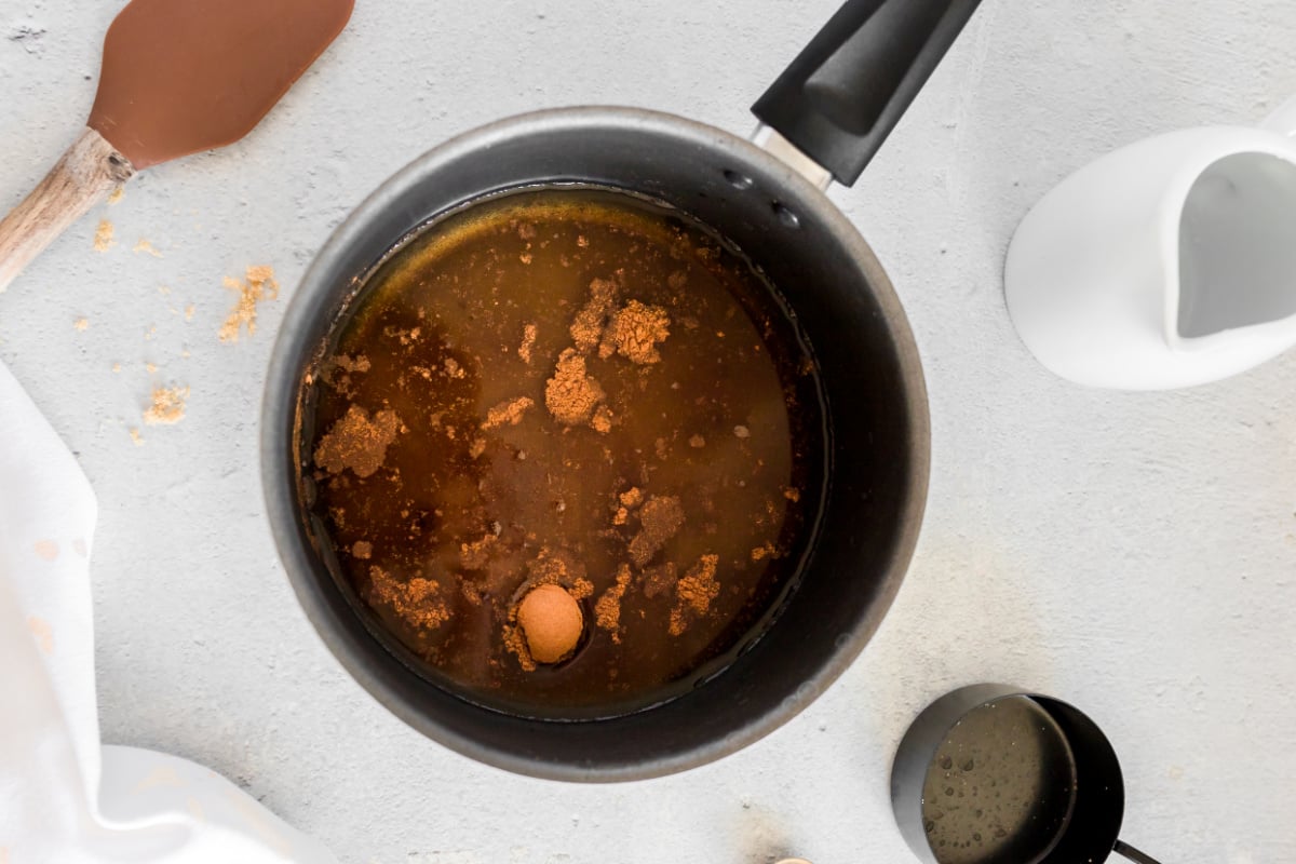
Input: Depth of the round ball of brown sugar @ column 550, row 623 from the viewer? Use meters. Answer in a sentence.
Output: From the lens, the round ball of brown sugar @ column 550, row 623 is about 0.344 meters away.
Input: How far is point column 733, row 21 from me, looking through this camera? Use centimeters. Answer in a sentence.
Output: The distance from the camera to point column 733, row 21 is 36.2 centimeters.
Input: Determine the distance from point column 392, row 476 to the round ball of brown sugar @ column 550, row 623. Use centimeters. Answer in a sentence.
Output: A string stretched from point column 392, row 476 to the round ball of brown sugar @ column 550, row 623 would measure 6.1 centimeters.
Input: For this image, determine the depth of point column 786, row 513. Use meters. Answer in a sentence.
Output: The camera sees point column 786, row 513 at a depth of 0.358 meters.
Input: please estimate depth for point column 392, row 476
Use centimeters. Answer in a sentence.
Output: The estimated depth of point column 392, row 476 from the camera is 34.2 centimeters.
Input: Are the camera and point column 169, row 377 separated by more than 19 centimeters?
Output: Yes
